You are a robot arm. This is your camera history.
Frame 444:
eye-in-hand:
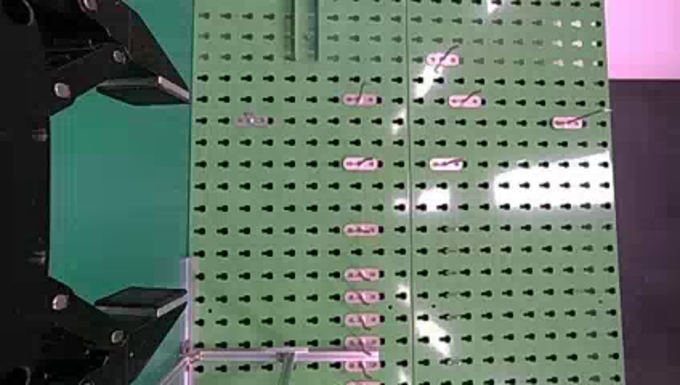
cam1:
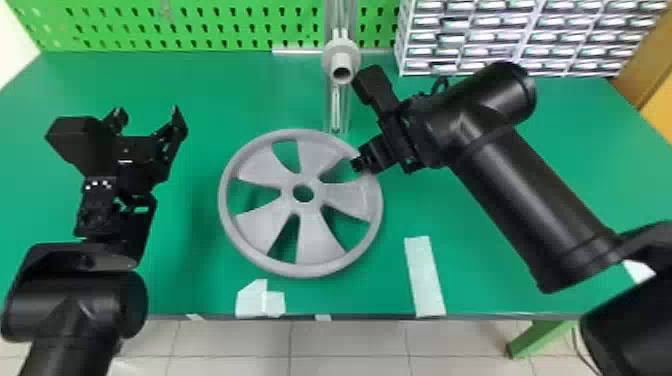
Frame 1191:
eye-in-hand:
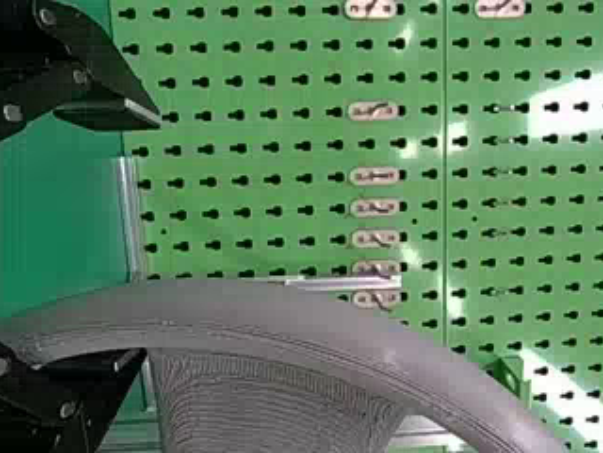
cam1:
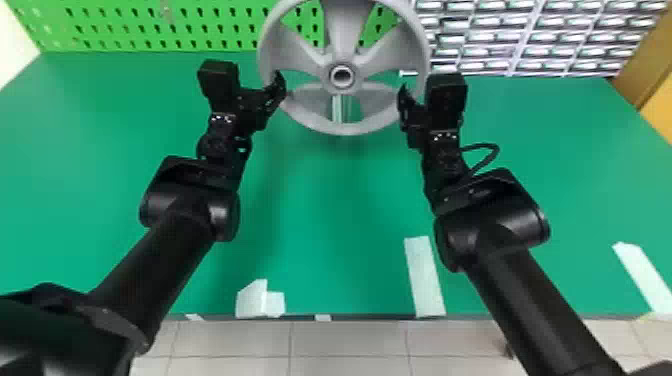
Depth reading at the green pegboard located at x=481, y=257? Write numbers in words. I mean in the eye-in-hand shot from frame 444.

seven hundred ninety-six millimetres

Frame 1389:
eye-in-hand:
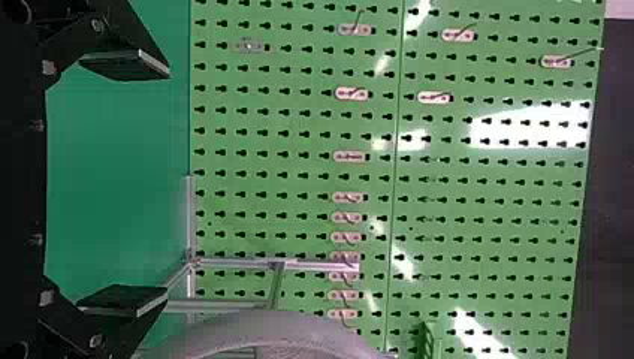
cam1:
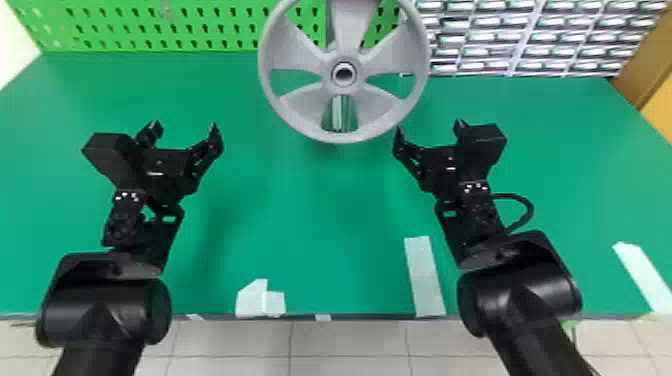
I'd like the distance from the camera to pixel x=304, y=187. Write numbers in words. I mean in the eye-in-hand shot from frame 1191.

six hundred forty-four millimetres

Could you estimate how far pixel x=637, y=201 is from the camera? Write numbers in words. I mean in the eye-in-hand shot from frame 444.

eight hundred ninety-seven millimetres

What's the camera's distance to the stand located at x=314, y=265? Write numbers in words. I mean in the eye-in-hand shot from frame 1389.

seven hundred ninety millimetres

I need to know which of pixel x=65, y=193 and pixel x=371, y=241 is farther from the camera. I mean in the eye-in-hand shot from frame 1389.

pixel x=371, y=241

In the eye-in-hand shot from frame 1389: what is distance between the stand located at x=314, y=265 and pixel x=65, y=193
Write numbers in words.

five hundred forty-three millimetres

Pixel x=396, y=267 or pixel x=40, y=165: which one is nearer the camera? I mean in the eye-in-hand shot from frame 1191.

pixel x=40, y=165

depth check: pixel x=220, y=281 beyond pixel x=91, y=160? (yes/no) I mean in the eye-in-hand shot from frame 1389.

yes

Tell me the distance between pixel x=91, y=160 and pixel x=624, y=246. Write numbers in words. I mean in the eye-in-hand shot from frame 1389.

one thousand three hundred two millimetres

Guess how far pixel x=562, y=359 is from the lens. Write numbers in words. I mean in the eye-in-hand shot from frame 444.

seven hundred ninety-two millimetres

